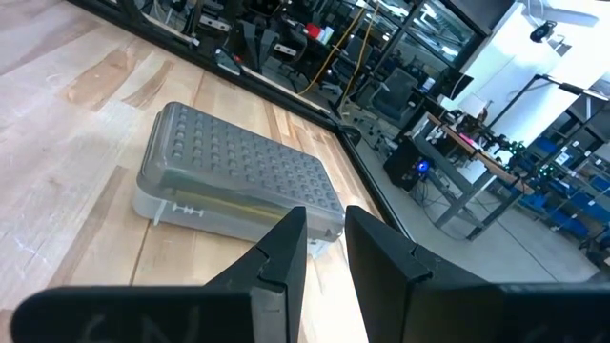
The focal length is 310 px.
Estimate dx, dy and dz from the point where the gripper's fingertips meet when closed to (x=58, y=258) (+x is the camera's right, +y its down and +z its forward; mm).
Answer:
(-173, 41, 95)

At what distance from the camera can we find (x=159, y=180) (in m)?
0.25

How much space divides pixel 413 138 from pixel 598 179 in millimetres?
2695

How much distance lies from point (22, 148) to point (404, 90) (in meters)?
4.36

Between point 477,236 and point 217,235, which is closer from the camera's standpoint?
point 217,235

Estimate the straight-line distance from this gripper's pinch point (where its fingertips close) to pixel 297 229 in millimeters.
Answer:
27

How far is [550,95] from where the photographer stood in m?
3.69

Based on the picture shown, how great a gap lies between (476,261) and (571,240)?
9.119 ft

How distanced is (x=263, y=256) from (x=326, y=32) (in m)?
3.94

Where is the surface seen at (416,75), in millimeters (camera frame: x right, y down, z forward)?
(1561, -1284, 4249)

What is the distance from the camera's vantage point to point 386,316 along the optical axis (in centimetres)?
7.3

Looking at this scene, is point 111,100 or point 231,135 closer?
point 231,135

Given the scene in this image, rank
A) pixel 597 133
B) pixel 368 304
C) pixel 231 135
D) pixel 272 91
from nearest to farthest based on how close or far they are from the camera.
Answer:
pixel 368 304, pixel 231 135, pixel 272 91, pixel 597 133

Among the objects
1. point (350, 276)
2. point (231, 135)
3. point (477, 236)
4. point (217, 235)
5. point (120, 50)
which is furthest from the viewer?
point (477, 236)

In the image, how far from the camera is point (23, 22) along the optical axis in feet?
1.36

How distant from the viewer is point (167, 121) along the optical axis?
0.984 ft

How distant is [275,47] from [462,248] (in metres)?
3.02

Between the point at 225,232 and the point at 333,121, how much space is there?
22.57 inches

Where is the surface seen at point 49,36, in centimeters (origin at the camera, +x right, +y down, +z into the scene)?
(-34.9, -18.2, 42.2)

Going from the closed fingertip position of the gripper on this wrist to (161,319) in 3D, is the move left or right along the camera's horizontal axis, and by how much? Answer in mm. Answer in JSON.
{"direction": "left", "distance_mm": 26}

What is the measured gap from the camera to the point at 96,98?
36.9 cm

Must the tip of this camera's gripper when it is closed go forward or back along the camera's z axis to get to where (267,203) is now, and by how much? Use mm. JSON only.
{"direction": "forward", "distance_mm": 180}

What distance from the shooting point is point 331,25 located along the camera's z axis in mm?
3900

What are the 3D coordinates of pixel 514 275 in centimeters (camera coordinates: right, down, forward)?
(211.9, 107.2, 308.7)

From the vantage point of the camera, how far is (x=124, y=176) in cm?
29.5

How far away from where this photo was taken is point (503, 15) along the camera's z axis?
434.0 cm

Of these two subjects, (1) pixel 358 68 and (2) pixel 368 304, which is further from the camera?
(1) pixel 358 68
